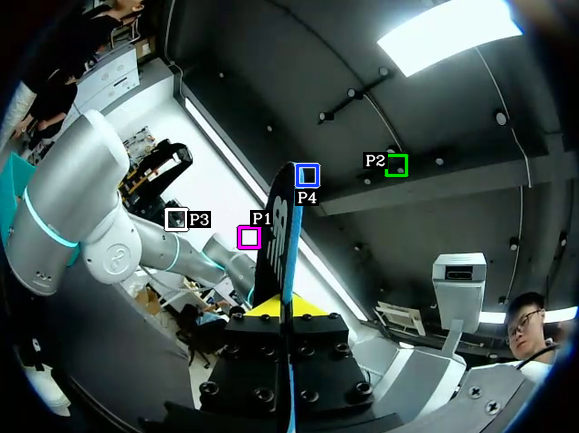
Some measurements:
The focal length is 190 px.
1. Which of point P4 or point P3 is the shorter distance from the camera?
Point P3.
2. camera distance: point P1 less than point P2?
No.
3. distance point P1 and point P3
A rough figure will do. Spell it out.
One hundred twenty-eight centimetres.
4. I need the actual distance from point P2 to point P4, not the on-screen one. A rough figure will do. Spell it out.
One hundred sixty-five centimetres.
